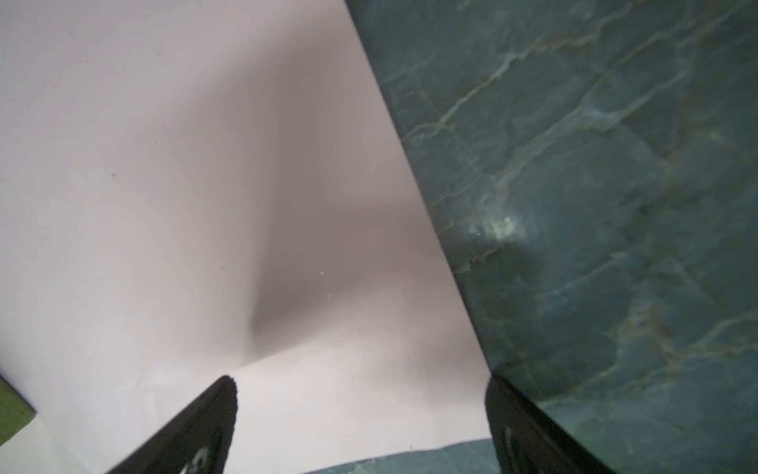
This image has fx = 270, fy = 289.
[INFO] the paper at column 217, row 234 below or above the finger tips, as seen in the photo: above
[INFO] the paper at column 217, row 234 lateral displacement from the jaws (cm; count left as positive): +5
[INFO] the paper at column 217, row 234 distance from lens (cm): 9
